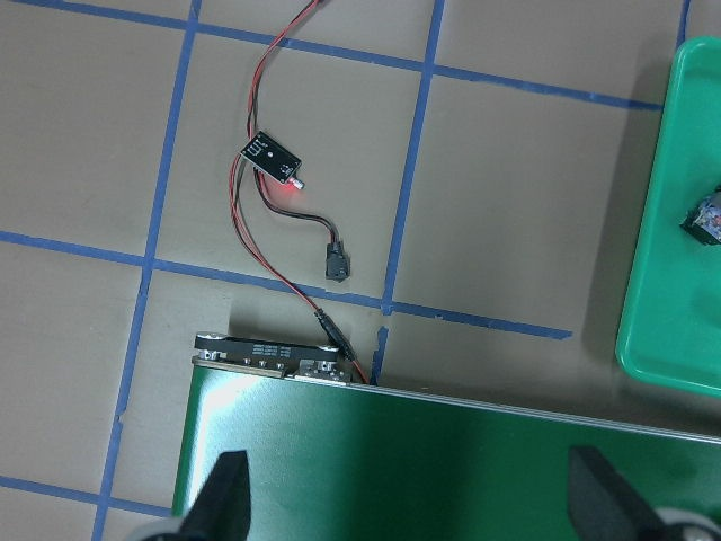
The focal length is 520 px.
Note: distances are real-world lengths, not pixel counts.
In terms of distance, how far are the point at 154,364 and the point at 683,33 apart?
627 millimetres

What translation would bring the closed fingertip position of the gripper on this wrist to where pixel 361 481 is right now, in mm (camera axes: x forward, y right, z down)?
(280, -15, 119)

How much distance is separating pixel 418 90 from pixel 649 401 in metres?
0.39

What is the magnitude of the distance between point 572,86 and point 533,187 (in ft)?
0.36

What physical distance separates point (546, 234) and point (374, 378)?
0.22 m

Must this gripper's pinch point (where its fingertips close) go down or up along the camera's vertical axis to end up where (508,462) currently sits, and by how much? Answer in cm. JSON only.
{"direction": "down", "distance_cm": 10.3}

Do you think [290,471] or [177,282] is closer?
[290,471]

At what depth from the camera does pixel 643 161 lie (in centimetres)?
52.3

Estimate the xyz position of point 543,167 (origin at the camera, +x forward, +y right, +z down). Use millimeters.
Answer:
(523, 180, -105)

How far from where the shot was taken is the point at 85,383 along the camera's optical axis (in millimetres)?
518

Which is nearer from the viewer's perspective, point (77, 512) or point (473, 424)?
point (473, 424)

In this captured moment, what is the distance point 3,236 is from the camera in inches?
20.52

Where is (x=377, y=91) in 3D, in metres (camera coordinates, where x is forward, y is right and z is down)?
(0.525, 0.014, -0.181)

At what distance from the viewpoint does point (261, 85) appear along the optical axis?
1.721 ft

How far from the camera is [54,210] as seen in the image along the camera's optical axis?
20.55 inches

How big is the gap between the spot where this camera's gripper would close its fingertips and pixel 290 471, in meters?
0.31

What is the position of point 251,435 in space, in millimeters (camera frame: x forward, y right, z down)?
(442, -94, 138)

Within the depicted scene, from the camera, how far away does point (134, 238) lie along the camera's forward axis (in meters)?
0.52

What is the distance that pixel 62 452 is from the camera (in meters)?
0.52

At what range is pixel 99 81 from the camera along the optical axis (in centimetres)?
52.5

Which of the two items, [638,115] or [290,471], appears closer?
[290,471]

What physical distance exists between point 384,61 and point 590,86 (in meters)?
0.21

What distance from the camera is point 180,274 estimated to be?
520 millimetres

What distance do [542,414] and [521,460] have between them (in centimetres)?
4.3

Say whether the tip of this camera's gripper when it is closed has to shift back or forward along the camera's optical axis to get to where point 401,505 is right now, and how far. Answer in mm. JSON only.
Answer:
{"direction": "forward", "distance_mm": 279}
